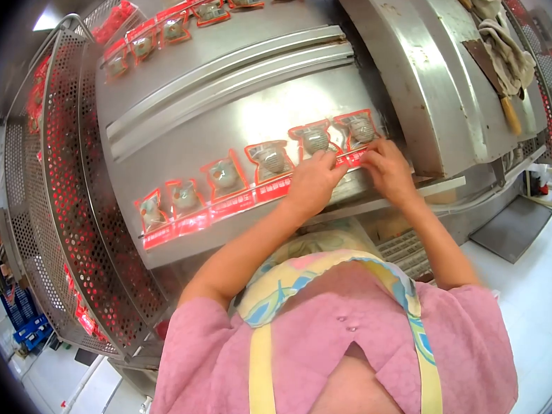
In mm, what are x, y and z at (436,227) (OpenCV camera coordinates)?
(260, 36, 281)

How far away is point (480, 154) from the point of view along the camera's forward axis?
249 millimetres

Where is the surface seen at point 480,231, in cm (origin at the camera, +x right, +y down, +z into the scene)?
(174.9, 22.8, 122.6)

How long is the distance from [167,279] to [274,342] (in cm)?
73.3

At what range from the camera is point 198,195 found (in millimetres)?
431

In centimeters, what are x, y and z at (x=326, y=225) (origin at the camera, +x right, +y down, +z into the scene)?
(12.7, 4.8, 54.0)

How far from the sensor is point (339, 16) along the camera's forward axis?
0.350 metres

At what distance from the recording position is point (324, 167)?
1.092ft

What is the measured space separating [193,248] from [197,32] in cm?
53.9

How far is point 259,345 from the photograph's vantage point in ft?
0.544

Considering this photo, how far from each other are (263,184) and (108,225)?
537mm

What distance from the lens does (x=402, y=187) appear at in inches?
12.33

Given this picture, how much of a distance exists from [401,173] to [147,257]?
60.5cm

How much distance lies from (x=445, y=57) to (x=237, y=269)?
19.49 inches

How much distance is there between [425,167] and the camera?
0.320m

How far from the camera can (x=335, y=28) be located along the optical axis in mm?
338

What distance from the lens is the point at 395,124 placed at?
1.312ft
